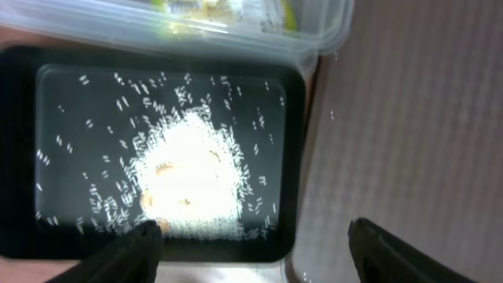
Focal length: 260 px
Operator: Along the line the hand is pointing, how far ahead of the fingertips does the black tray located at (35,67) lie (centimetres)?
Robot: 17.7 centimetres
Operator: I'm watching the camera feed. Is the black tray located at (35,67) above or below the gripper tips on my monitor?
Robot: above
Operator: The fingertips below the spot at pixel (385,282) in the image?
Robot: no
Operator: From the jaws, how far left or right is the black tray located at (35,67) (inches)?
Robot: left 8.2 inches
